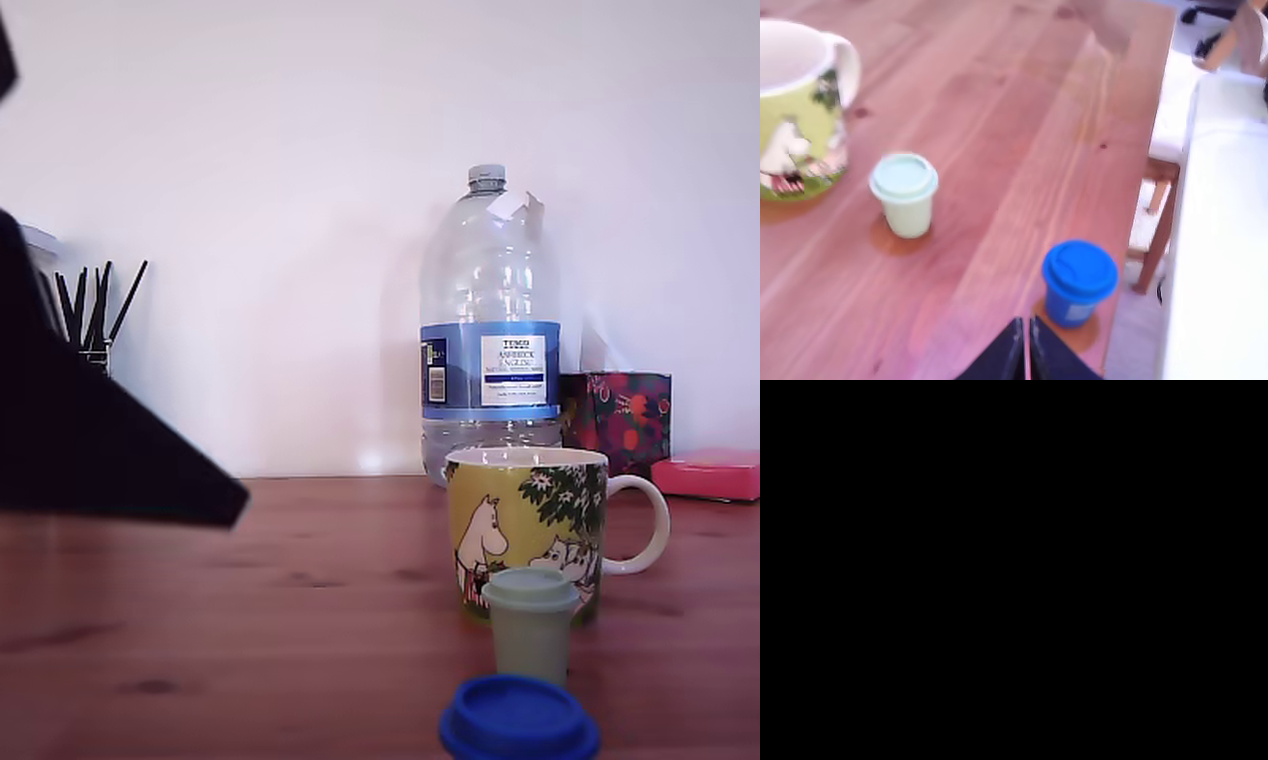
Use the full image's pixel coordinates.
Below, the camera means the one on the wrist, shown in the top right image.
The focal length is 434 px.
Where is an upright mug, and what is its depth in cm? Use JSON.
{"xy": [768, 105], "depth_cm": 21.7}
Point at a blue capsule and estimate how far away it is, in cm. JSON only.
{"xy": [1078, 281], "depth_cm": 20.2}
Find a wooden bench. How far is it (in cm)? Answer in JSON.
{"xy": [986, 125], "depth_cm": 34.3}
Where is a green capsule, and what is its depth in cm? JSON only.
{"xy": [905, 192], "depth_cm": 23.0}
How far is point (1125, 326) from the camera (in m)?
1.068
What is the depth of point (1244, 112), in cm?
35.8
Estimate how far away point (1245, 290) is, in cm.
24.0
